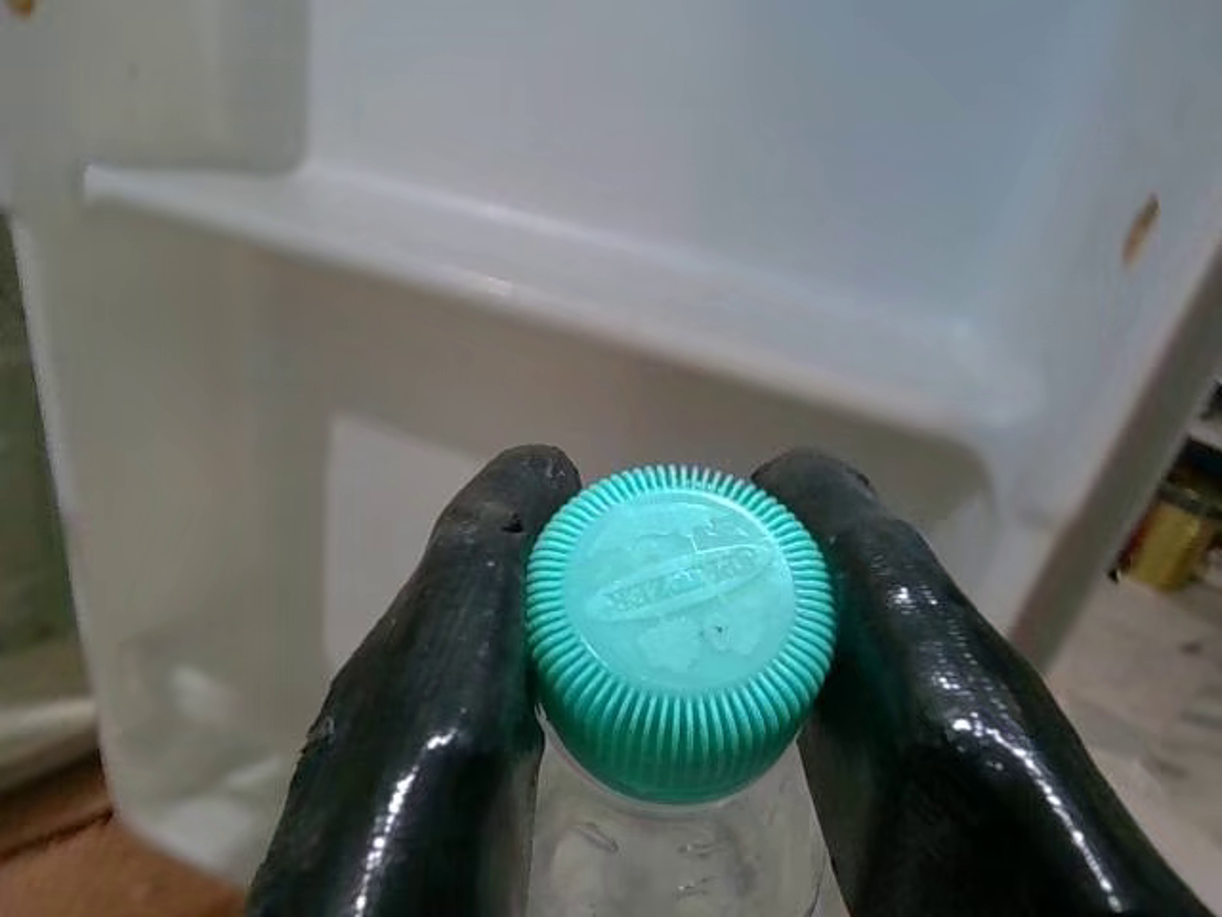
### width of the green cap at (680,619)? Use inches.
Probably around 1.1 in.

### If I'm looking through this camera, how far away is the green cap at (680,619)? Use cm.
Maybe 7.2 cm.

